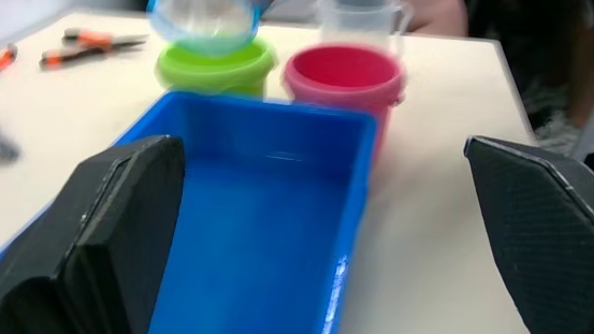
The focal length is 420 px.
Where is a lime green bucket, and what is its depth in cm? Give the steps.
Pixel: (240, 72)
Edges: (158, 62), (270, 69)
Size in pixels = √((270 - 158)² + (69 - 62)²) = 112 px
Actual size ≈ 10.4 cm
Depth = focal length × actual size / size in pixels = 420 × 10.4 / 112 = 39.0 cm
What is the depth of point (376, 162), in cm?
40.8
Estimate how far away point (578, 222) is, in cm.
6.2
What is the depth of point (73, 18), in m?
0.758
